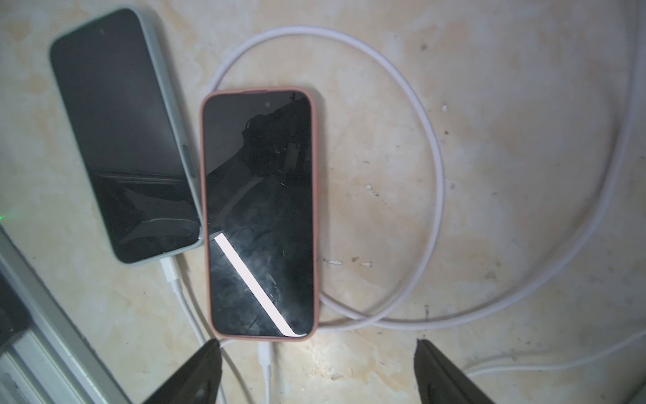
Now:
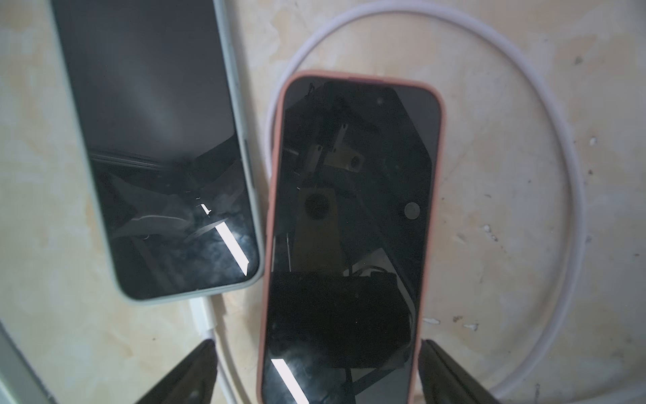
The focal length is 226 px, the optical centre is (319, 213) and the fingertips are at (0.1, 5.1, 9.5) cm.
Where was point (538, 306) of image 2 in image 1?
[418, 243]
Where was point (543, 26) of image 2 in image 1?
[391, 26]
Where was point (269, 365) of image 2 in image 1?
[215, 299]
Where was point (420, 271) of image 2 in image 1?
[312, 224]
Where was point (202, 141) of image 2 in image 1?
[165, 153]
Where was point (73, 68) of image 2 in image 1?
[72, 114]
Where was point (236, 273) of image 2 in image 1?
[188, 238]
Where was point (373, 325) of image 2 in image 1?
[284, 265]
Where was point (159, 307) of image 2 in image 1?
[145, 269]
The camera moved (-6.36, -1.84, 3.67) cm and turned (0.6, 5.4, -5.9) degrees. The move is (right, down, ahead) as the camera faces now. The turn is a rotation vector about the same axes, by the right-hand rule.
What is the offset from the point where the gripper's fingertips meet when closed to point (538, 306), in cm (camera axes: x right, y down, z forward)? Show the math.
Match in image 1: (418, 243)
Lens distortion: small
Corrected for the turn = (418, 243) rotated by (-0.6, -5.4, 5.9) degrees = (390, 253)
Parallax in x = 390 − 538 = -148 px
Pixels from centre = 390 − 319 = 71 px
Depth = (focal length × move right − pixels from centre × move ahead) / parallax = (226 × (-6.36) − 71 × 3.67) / (-148) = (-1437.36 − 260.57) / (-148) = -1697.93 / (-148) = 11.5 cm
Right of the camera ≈ 11.2 cm
Down from the camera ≈ 4.4 cm
From the fingertips = (right, down, depth) − fingertips = (11.2, 4.4, 11.5) − (0.1, 5.1, 9.5) = (11.1, -0.7, 2.0) cm
Would closing now pinch that exact spot? no
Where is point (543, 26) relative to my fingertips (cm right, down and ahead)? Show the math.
Match in image 1: (391, 26)
Lens distortion: small
Corrected for the turn = (391, 26) rotated by (-0.6, -5.4, 5.9) degrees = (386, 42)
Parallax in x = 386 − 543 = -157 px
Pixels from centre = 386 − 319 = 67 px
Depth = (focal length × move right − pixels from centre × move ahead) / parallax = (226 × (-6.36) − 67 × 3.67) / (-157) = (-1437.36 − 245.89) / (-157) = -1683.25 / (-157) = 10.7 cm
Right of the camera ≈ 10.6 cm
Down from the camera ≈ -8.2 cm
From the fingertips = (right, down, depth) − fingertips = (10.6, -8.2, 10.7) − (0.1, 5.1, 9.5) = (10.5, -13.3, 1.2) cm
Would closing now pinch that exact spot? no
